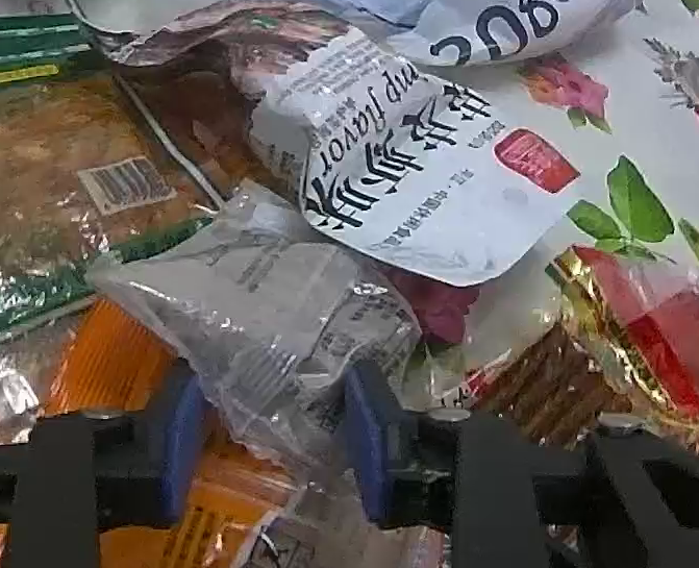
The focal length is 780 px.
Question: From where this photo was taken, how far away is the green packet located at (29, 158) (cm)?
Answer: 21.5 cm

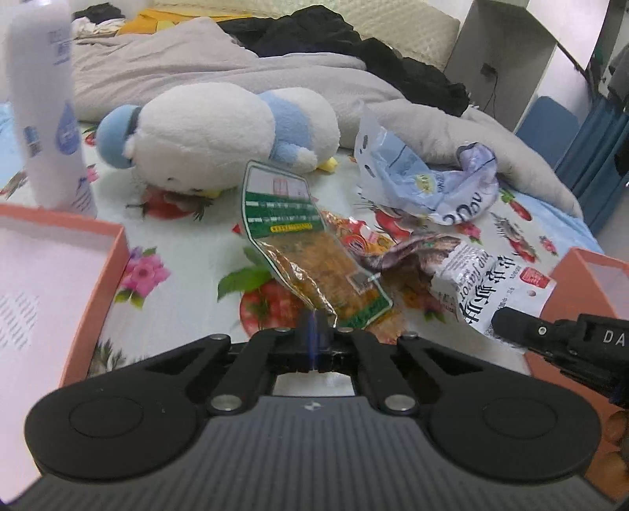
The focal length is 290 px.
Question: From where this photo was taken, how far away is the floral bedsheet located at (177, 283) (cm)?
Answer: 20.5 cm

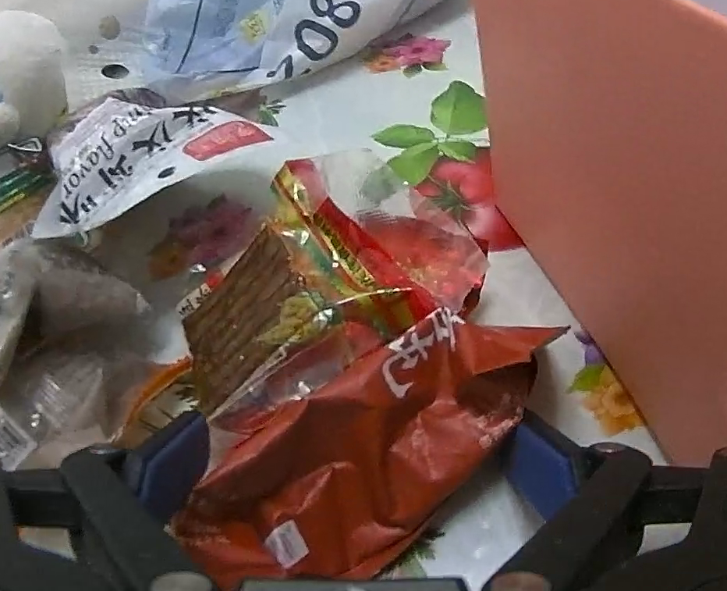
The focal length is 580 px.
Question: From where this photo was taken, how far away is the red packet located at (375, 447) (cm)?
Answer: 14.4 cm

